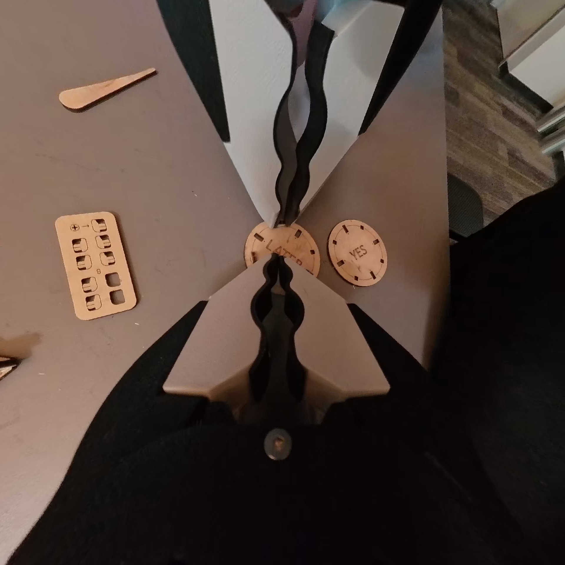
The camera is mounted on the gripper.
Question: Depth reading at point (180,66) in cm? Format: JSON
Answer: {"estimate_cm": 16.3}

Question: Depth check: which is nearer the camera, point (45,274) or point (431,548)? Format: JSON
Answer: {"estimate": "point (431,548)"}

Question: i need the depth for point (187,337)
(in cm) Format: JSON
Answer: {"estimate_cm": 8.0}

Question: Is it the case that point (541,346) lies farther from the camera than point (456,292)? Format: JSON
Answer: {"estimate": false}

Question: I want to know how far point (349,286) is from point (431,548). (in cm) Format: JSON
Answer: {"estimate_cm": 14.2}

